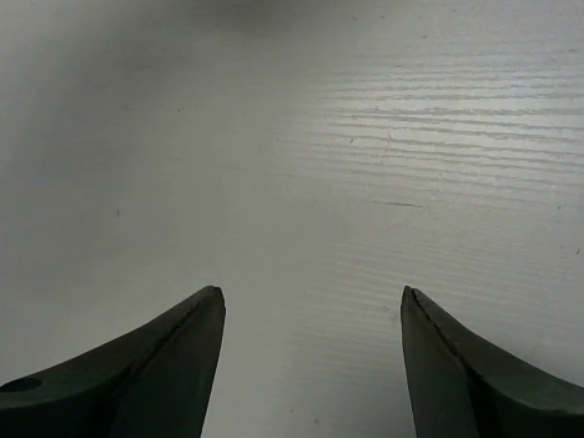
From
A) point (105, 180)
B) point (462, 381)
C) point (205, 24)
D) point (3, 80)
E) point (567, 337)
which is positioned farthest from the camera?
point (3, 80)

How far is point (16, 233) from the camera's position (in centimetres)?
33.3

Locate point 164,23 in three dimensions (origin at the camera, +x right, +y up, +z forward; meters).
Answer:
(-0.073, 0.112, 0.293)

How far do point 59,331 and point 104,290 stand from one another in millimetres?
45

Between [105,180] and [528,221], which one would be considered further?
[105,180]

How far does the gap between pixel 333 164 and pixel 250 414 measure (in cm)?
14.0

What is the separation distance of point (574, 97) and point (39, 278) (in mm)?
321

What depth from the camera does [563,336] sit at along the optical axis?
20.0cm

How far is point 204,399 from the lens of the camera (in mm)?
128

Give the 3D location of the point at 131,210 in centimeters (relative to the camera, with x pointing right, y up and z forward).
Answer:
(-9.4, 0.5, 29.6)

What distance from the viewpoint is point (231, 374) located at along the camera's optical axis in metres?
0.264

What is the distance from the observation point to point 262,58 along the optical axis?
266 millimetres

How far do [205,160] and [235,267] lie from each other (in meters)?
0.062

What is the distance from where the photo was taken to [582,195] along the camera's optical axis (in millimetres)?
200

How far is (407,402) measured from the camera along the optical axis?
225mm

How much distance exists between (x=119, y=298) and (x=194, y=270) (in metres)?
0.056

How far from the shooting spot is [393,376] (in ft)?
0.750

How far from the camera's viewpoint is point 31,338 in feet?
1.066

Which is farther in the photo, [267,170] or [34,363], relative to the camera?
[34,363]

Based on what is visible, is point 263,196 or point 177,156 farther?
point 177,156

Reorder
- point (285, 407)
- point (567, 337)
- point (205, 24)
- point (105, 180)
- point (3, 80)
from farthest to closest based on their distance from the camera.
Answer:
point (3, 80) → point (105, 180) → point (205, 24) → point (285, 407) → point (567, 337)

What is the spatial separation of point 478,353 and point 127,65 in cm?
27.6

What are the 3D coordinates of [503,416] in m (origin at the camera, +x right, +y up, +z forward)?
(0.028, -0.026, 0.060)
